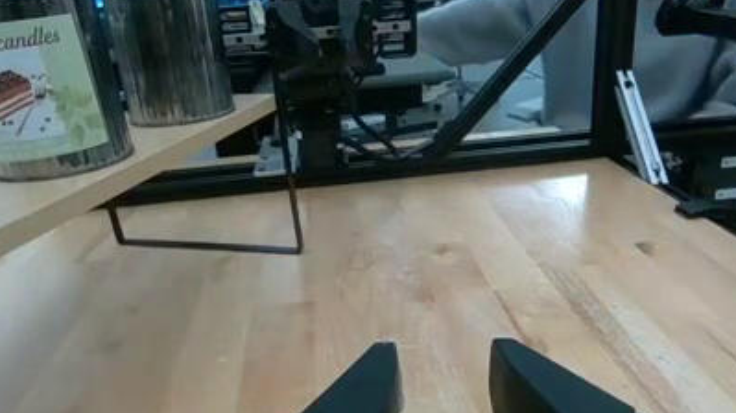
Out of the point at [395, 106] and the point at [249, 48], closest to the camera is the point at [249, 48].
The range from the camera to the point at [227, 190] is 29.4 inches.
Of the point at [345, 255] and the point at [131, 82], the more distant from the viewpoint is the point at [345, 255].
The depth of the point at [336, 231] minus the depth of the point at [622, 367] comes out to 10.1 inches.
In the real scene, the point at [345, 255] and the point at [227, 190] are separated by 10.1 inches, point to point.
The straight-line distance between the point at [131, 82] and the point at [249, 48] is 5.8 inches.
